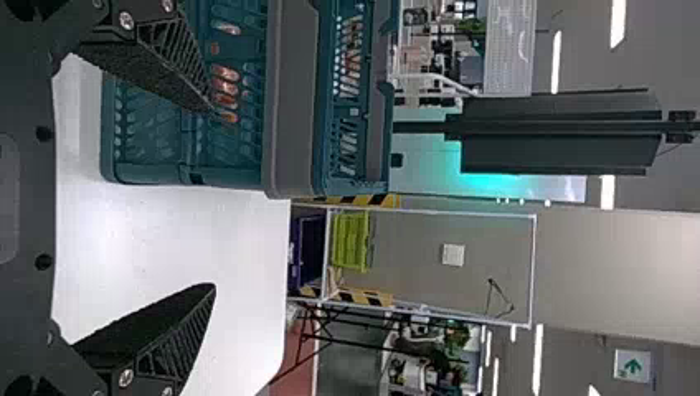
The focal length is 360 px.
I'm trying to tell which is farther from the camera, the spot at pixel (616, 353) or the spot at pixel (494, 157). spot at pixel (616, 353)
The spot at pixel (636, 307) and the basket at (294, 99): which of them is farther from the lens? spot at pixel (636, 307)
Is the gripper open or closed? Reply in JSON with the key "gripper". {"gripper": "open"}
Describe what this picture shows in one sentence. A sideways view from a robot gripper shows its two black fingers over a white table with a teal and grey plastic crate on it, in a room with shelving, monitors and ceiling lights.
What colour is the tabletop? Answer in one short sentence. The tabletop is white.
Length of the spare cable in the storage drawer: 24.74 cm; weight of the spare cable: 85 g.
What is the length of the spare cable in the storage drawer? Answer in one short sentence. The spare cable is 24.74 cm long.
